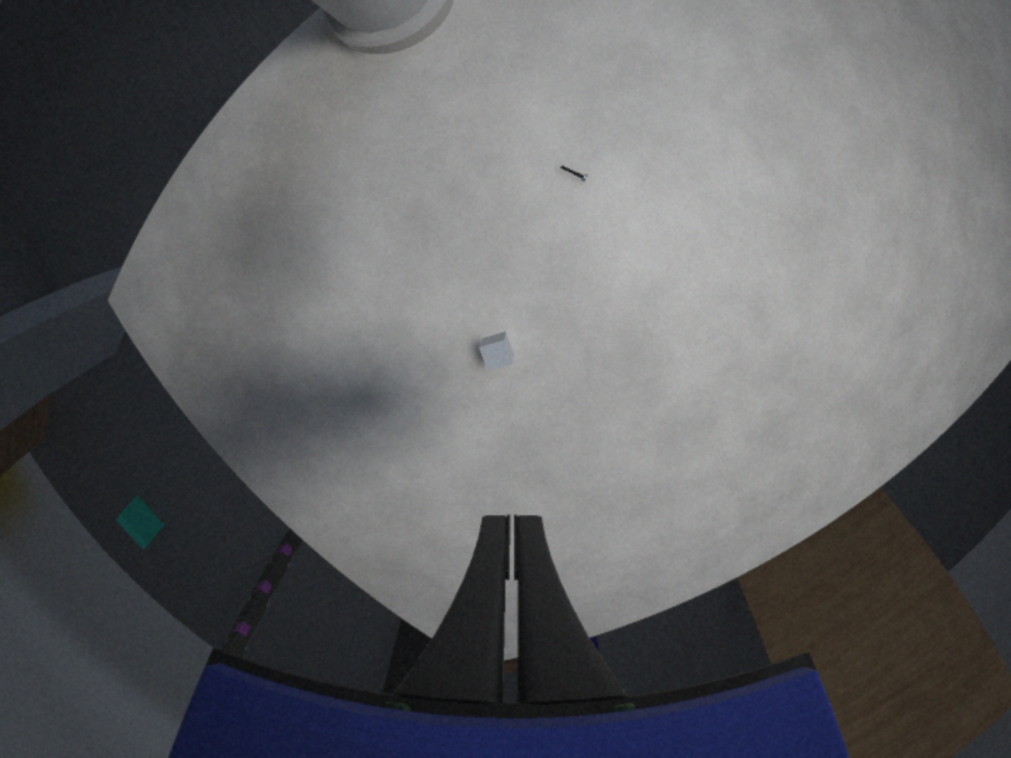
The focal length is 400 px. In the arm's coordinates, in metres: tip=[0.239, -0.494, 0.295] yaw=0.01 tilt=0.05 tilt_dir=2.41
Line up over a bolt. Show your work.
Bolt: at (575, 173)
Where the gripper would land: (522, 313)
Error right in the image ≈ 0.034 m
Error up in the image ≈ 0.098 m
Image right, in the arm's axes = (cos(yaw), sin(yaw)) = (cos(0.01), sin(0.01)) = (1.000, 0.010)
Image up, in the arm's axes = (-sin(yaw), cos(yaw)) = (-0.010, 1.000)
Move = error right · image right + error up · image up = 0.034 · (1.000, 0.010) + 0.098 · (-0.010, 1.000) = (0.033, 0.098) m
Goal = tip + move = (0.239, -0.494) + (0.033, 0.098) = (0.272, -0.396) m
Length of the move = √(0.033² + 0.098²) = 0.103 m
Lined up already (within 0.02 m)? 0.103 ≥ 0.02, so no
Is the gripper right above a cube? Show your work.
Cube: at (496, 351)
Where the gripper would land: (522, 313)
Error right in the image ≈ -0.017 m
Error up in the image ≈ -0.022 m
Image right, in the arm's axes = (cos(yaw), sin(yaw)) = (cos(0.01), sin(0.01)) = (1.000, 0.010)
Image up, in the arm's axes = (-sin(yaw), cos(yaw)) = (-0.010, 1.000)
Move = error right · image right + error up · image up = -0.017 · (1.000, 0.010) + (-0.022) · (-0.010, 1.000) = (-0.017, -0.022) m
Goal = tip + move = (0.239, -0.494) + (-0.017, -0.022) = (0.222, -0.516) m
Length of the move = √((-0.017)² + (-0.022)²) = 0.028 m
Lined up (within 0.02 m)? 0.028 ≥ 0.02, so no
